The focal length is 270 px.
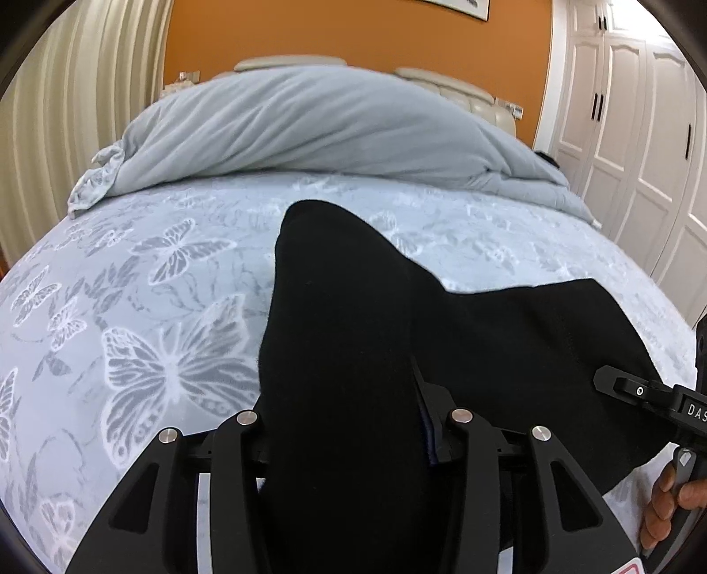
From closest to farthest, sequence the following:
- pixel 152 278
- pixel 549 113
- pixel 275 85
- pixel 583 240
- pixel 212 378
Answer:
pixel 212 378 < pixel 152 278 < pixel 275 85 < pixel 583 240 < pixel 549 113

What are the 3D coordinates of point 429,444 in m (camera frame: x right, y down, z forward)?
(0.022, 0.043, 0.070)

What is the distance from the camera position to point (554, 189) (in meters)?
0.722

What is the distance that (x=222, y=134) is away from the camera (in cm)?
42.7

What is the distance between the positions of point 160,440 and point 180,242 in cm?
30.4

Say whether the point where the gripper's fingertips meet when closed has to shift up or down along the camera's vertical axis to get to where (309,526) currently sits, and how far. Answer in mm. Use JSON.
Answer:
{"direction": "down", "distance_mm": 22}

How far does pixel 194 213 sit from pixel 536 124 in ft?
7.226

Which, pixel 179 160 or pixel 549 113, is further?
pixel 549 113

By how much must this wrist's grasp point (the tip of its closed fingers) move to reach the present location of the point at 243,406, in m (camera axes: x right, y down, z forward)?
(-0.068, 0.032, 0.018)

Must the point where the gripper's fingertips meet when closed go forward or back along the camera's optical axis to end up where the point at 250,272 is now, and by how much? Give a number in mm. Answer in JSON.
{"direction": "forward", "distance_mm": 125}

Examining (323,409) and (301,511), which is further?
(323,409)

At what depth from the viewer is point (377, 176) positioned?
1.916 ft

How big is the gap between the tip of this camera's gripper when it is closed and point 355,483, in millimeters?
73

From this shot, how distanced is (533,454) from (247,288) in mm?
238

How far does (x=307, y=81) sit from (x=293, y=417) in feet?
1.960

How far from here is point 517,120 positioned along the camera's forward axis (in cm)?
137.5

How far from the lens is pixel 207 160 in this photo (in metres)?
0.452

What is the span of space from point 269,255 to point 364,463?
0.255 m

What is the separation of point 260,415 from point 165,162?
0.593 meters

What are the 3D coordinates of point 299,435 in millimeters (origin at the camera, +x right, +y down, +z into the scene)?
(-15, 38, 68)

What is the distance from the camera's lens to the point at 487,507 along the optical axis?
0.141 feet

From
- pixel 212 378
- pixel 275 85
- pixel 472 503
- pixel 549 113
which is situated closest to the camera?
pixel 472 503

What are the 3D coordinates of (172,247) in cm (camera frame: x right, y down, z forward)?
(-22.4, -6.1, 27.8)

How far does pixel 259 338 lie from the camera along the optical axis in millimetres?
194

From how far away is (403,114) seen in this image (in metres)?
0.476

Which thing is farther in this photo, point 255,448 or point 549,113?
point 549,113

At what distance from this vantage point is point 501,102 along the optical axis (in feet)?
4.256
